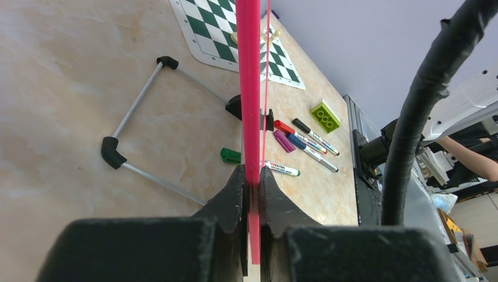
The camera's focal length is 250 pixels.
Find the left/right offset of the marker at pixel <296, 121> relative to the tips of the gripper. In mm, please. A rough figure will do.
77 to the right
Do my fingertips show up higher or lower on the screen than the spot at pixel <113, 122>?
lower
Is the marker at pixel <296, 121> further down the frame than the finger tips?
no
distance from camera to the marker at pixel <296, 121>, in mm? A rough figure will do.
457
